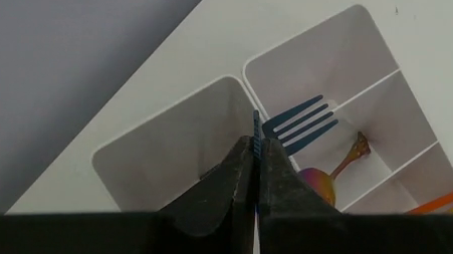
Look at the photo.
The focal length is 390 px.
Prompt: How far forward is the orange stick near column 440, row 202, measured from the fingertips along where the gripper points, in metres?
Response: Around 0.033m.

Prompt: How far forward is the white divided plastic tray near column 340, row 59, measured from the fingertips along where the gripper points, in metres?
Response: Around 0.133m.

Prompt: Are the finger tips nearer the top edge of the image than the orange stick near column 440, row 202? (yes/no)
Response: Yes.

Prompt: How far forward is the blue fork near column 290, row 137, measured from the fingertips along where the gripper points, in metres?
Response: Around 0.038m.

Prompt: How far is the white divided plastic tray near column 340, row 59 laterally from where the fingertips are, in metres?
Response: 0.054m to the right.

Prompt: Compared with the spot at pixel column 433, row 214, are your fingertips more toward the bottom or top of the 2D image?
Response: Top.

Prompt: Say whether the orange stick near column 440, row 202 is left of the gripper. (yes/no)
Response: No.

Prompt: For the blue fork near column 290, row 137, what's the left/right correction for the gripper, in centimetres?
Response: 1.3cm to the right.

